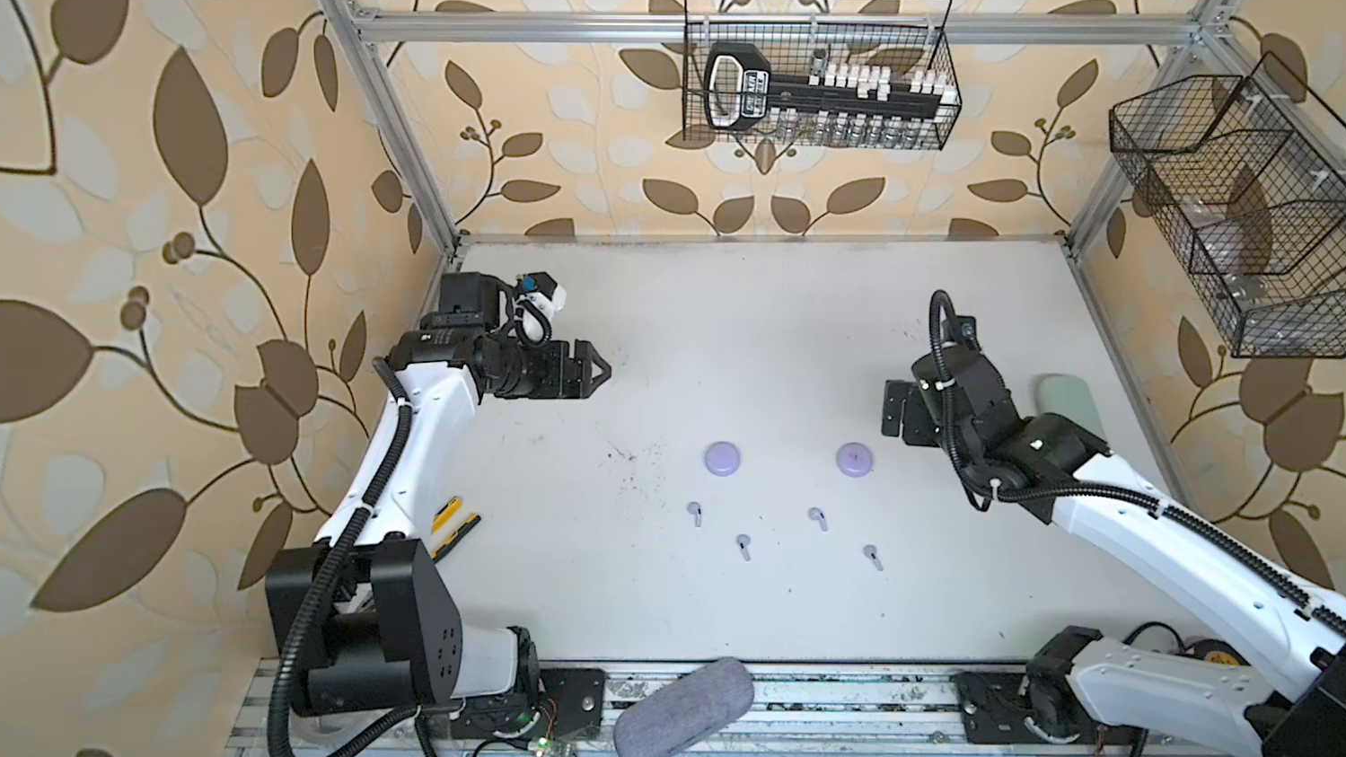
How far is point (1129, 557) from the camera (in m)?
0.501
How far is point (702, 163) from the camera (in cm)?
113.5
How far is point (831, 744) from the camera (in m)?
0.730
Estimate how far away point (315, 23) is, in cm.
89.4
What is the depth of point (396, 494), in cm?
46.1
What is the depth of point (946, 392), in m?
0.606
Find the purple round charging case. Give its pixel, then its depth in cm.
(722, 458), 94.1 cm
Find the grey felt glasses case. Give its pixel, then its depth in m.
(711, 695), 0.728 m
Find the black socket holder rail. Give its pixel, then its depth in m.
(743, 90), 0.849 m
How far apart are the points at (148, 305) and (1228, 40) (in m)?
1.306
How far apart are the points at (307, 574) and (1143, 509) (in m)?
0.579
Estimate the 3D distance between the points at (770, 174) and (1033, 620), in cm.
76.5
